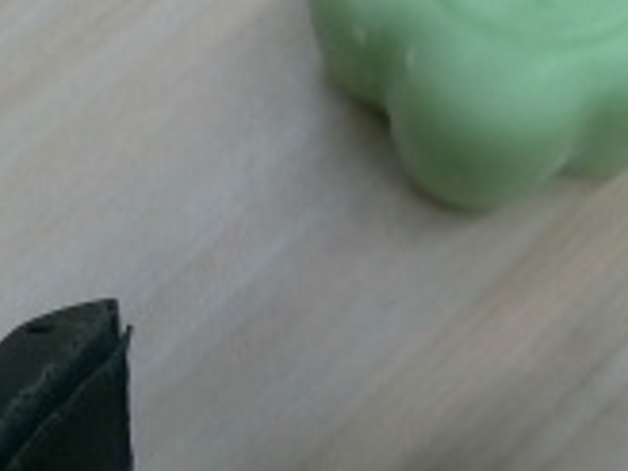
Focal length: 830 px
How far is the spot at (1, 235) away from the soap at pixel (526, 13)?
Best guess: 9.5cm.

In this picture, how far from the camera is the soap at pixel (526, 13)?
11.6cm, roughly.

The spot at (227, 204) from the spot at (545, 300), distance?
Close to 5.7cm.

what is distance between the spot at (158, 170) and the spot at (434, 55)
Roughly 5.7cm.

